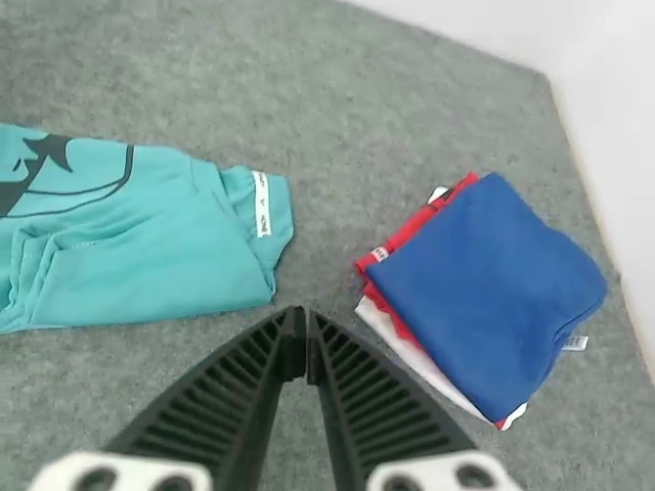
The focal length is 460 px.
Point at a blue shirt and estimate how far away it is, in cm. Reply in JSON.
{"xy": [485, 286], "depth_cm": 35.0}
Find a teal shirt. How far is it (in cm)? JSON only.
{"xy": [132, 247], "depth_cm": 29.8}
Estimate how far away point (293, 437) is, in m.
0.296
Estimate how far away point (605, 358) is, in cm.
44.7
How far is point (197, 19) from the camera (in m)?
0.418
